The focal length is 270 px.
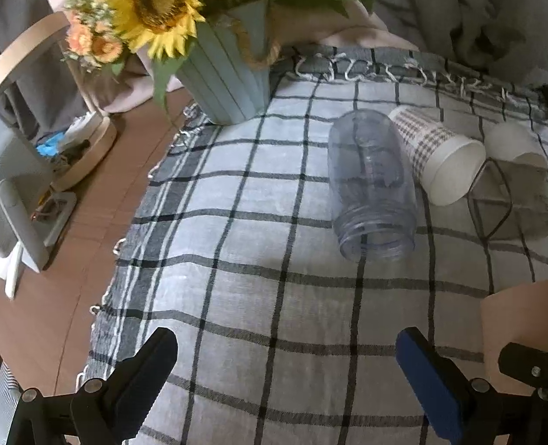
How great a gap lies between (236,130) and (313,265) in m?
0.215

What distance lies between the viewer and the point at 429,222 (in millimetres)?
209

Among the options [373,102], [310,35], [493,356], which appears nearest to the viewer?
[493,356]

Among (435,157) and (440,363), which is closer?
(440,363)

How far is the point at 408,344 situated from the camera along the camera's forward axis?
88 mm

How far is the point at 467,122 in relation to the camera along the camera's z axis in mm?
273

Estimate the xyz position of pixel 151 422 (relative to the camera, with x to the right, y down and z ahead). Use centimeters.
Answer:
(-10.5, 16.1, 15.8)

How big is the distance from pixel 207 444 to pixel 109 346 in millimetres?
134

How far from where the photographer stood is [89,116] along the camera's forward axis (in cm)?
40.8

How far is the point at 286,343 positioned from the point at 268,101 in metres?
0.310

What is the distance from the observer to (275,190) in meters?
0.261

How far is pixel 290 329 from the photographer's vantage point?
7.29 inches

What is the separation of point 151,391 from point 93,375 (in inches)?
7.95

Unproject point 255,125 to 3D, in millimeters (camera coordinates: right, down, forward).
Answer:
(-24, -125, 330)

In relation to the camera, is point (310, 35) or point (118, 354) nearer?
point (118, 354)

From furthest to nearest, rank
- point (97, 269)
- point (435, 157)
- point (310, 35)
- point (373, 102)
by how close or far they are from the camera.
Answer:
point (310, 35) → point (373, 102) → point (97, 269) → point (435, 157)

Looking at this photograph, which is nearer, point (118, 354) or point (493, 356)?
point (493, 356)

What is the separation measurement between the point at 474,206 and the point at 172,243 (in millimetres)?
300

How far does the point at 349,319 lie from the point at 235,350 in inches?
3.52

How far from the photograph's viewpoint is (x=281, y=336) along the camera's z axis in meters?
0.184

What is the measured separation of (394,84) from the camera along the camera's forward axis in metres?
0.332

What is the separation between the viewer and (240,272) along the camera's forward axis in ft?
0.716

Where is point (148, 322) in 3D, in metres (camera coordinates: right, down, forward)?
(-0.115, 0.087, 0.209)
